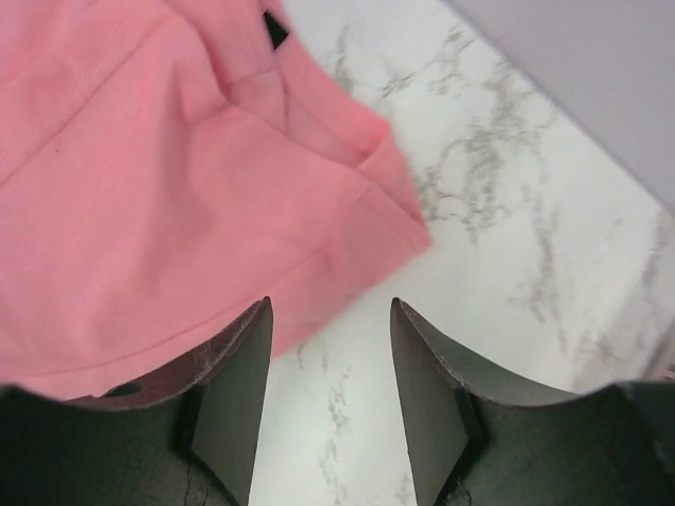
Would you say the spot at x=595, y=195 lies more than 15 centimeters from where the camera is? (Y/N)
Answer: Y.
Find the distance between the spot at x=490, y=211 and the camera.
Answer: Around 26.1 centimeters.
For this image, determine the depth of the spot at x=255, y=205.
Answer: Around 22.1 centimeters.
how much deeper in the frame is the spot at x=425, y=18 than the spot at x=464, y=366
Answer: Around 15.5 centimeters.
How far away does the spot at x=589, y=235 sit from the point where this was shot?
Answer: Around 28.3 centimeters.
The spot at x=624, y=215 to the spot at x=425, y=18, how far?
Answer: Around 19.6 centimeters.
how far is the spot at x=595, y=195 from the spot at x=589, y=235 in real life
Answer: Around 2.8 centimeters.
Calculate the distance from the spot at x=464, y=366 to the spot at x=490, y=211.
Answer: Around 19.5 centimeters.
